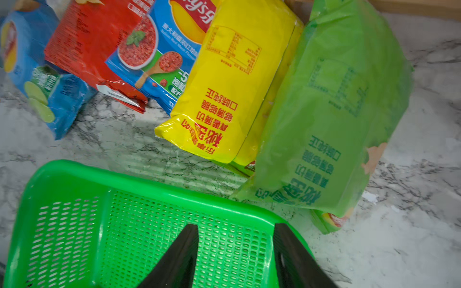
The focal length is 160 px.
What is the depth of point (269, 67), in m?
0.16
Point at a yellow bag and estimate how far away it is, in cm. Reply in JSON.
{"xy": [215, 125], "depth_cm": 16.2}
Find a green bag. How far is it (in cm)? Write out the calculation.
Position in the image: (341, 104)
Opposite edges: (296, 205), (378, 13)
Apparent span = √((378 − 296)² + (205 − 13)²) = 209 px
True span ≈ 16.5 cm
Depth = focal length × true span ÷ apparent span = 160 × 16.5 ÷ 209 = 12.6 cm
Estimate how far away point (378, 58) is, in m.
0.13
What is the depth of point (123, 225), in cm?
28.2
